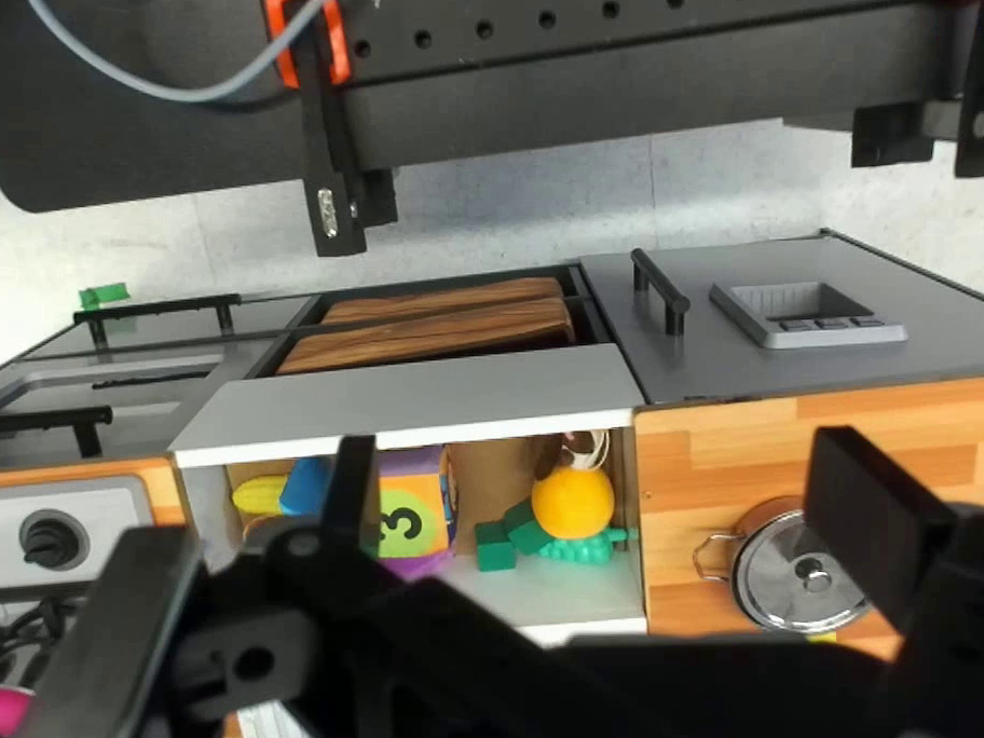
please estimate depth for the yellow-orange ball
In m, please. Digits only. 0.609
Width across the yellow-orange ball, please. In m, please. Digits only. 0.065
